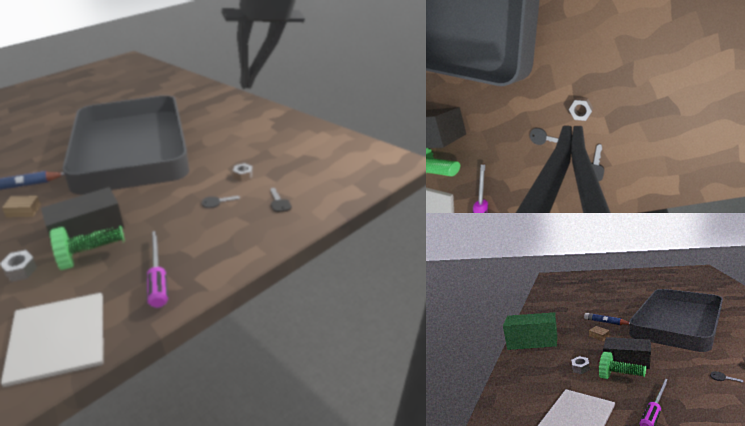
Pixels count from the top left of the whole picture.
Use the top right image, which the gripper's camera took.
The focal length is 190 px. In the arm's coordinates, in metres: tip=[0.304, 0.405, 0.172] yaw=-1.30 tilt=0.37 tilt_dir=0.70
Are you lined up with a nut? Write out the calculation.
Nut: pixel (577, 113)
Where the gripper would land: (596, 90)
Error right in the picture ≈ -0.023 m
Error up in the picture ≈ -0.032 m
Picture right, in the arm's axes = (cos(yaw), sin(yaw)) = (cos(-1.30), sin(-1.30)) = (0.267, -0.964)
Picture up, in the arm's axes = (-sin(yaw), cos(yaw)) = (0.964, 0.267)
Move = error right × picture right + error up × picture up = -0.023 × (0.267, -0.964) + (-0.032) × (0.964, 0.267) = (-0.037, 0.014) m
Target = tip + move = (0.304, 0.405) + (-0.037, 0.014) = (0.267, 0.419) m
Length of the move = √((-0.037)² + 0.014²) = 0.040 m
Lined up (within 0.02 m)? 0.040 ≥ 0.02, so no
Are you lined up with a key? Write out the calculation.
Key: pixel (541, 137)
Where the gripper would land: (596, 90)
Error right in the picture ≈ -0.079 m
Error up in the picture ≈ -0.071 m
Picture right, in the arm's axes = (cos(yaw), sin(yaw)) = (cos(-1.30), sin(-1.30)) = (0.267, -0.964)
Picture up, in the arm's axes = (-sin(yaw), cos(yaw)) = (0.964, 0.267)
Move = error right × picture right + error up × picture up = -0.079 × (0.267, -0.964) + (-0.071) × (0.964, 0.267) = (-0.090, 0.057) m
Target = tip + move = (0.304, 0.405) + (-0.090, 0.057) = (0.214, 0.462) m
Length of the move = √((-0.090)² + 0.057²) = 0.107 m
Lined up (within 0.02 m)? 0.107 ≥ 0.02, so no
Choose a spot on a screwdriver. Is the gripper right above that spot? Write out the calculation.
Screwdriver: pixel (481, 203)
Where the gripper would land: (596, 90)
Error right in the picture ≈ -0.179 m
Error up in the picture ≈ -0.191 m
Picture right, in the arm's axes = (cos(yaw), sin(yaw)) = (cos(-1.30), sin(-1.30)) = (0.267, -0.964)
Picture up, in the arm's axes = (-sin(yaw), cos(yaw)) = (0.964, 0.267)
Move = error right × picture right + error up × picture up = -0.179 × (0.267, -0.964) + (-0.191) × (0.964, 0.267) = (-0.232, 0.122) m
Target = tip + move = (0.304, 0.405) + (-0.232, 0.122) = (0.072, 0.527) m
Length of the move = √((-0.232)² + 0.122²) = 0.262 m
Lined up (within 0.02 m)? 0.262 ≥ 0.02, so no
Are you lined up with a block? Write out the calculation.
Block: pixel (433, 128)
Where the gripper would land: (596, 90)
Error right in the picture ≈ -0.215 m
Error up in the picture ≈ -0.053 m
Picture right, in the arm's axes = (cos(yaw), sin(yaw)) = (cos(-1.30), sin(-1.30)) = (0.267, -0.964)
Picture up, in the arm's axes = (-sin(yaw), cos(yaw)) = (0.964, 0.267)
Move = error right × picture right + error up × picture up = -0.215 × (0.267, -0.964) + (-0.053) × (0.964, 0.267) = (-0.108, 0.193) m
Target = tip + move = (0.304, 0.405) + (-0.108, 0.193) = (0.196, 0.598) m
Length of the move = √((-0.108)² + 0.193²) = 0.221 m
Lined up (within 0.02 m)? 0.221 ≥ 0.02, so no
